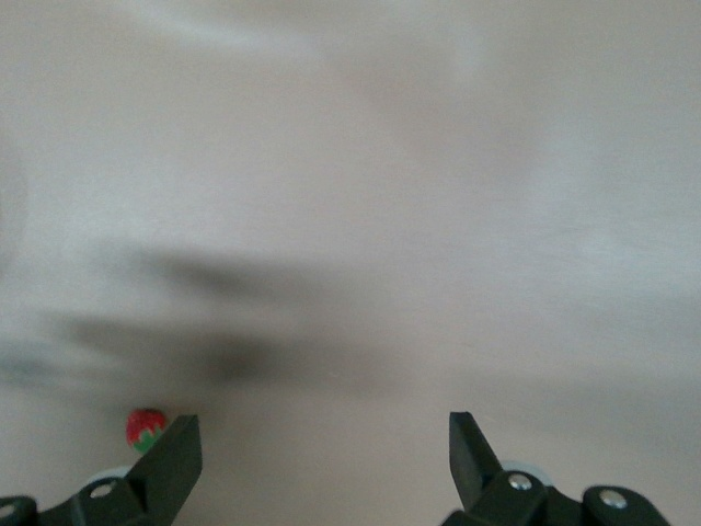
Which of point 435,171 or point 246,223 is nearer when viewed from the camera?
point 435,171

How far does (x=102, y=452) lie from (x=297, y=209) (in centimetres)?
27.1

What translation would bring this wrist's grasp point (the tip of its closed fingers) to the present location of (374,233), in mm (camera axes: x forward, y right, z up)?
(166, 27, 84)

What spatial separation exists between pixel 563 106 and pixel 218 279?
29.7 centimetres

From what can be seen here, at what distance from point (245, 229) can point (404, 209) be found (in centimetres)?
12.9

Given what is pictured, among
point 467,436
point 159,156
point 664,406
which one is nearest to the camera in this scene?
point 467,436

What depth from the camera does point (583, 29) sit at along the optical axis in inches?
12.00

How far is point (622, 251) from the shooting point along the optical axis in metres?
0.30

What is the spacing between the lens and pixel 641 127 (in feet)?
0.99

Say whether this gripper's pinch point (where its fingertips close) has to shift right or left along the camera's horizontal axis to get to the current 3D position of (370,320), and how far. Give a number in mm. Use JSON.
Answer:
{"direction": "right", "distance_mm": 24}

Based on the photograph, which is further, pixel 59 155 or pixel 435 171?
pixel 59 155

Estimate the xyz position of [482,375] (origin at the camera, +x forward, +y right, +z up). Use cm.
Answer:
(31.9, 9.7, -8.3)

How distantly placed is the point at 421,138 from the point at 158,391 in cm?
30.0

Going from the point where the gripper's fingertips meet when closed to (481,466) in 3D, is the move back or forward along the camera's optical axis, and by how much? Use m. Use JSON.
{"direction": "back", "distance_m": 0.050}

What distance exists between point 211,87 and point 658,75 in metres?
0.34

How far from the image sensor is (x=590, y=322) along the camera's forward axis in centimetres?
30.7

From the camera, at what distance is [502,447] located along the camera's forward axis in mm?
316

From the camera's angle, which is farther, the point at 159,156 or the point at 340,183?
the point at 159,156

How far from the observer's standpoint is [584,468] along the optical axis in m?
0.31

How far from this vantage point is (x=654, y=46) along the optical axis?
0.978ft

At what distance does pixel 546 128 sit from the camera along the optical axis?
1.018 ft

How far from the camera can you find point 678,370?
0.980 ft

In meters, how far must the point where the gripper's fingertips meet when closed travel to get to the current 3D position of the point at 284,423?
0.20

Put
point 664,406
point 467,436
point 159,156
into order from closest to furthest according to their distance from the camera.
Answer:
1. point 467,436
2. point 664,406
3. point 159,156

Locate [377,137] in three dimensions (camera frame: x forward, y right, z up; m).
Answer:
(0.329, 0.019, 0.099)

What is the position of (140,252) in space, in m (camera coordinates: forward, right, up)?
(0.359, -0.181, 0.010)

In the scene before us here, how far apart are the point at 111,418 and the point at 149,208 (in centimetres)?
18.4
